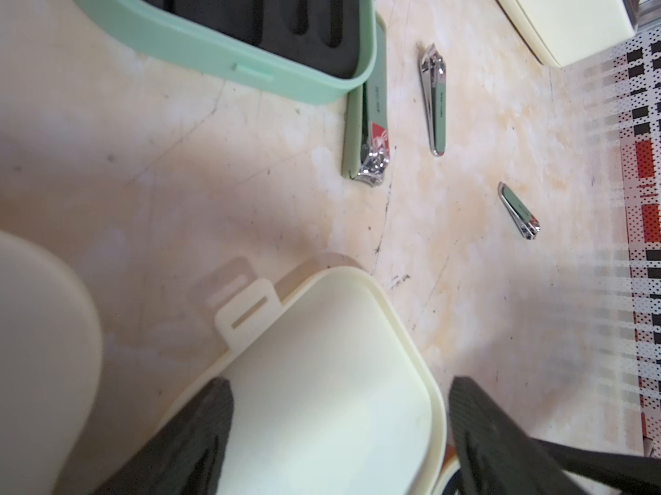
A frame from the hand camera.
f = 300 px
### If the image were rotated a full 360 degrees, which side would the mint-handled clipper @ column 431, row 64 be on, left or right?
Right

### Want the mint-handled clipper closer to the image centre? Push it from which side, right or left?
Right

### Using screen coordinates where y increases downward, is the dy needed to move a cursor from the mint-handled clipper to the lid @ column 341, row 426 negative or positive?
Positive

